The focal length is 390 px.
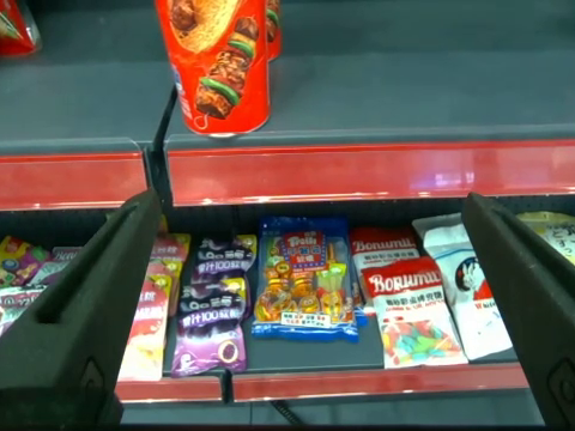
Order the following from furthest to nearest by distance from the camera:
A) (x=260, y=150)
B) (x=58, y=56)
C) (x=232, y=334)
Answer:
1. (x=232, y=334)
2. (x=58, y=56)
3. (x=260, y=150)

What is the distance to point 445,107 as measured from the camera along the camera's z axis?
0.991 feet

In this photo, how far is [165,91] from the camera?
32.7cm

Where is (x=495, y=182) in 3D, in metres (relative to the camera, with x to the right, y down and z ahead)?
(0.150, -0.023, 0.281)

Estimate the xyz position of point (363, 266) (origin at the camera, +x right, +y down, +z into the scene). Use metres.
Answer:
(0.127, 0.086, 0.652)

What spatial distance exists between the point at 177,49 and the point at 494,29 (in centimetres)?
35.3

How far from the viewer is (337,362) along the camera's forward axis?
56.4 centimetres

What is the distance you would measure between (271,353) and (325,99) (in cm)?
39.4

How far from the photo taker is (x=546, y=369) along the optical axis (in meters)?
0.09

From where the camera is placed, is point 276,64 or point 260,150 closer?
point 260,150

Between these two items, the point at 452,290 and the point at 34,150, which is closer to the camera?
the point at 34,150

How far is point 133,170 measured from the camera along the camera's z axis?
27.2 centimetres

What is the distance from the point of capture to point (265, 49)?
0.26 m

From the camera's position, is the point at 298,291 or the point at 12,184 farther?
the point at 298,291

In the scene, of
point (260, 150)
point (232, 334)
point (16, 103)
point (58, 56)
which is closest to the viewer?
point (260, 150)

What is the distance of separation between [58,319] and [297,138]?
0.698ft

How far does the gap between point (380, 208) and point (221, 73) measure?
0.54 metres

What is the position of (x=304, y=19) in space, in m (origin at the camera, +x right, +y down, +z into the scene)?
(0.020, -0.221, 0.444)

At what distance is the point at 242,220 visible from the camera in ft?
2.34

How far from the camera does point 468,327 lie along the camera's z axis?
1.943ft

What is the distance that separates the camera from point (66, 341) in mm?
73

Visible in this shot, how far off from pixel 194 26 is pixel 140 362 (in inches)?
18.92

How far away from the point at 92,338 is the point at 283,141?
8.22 inches
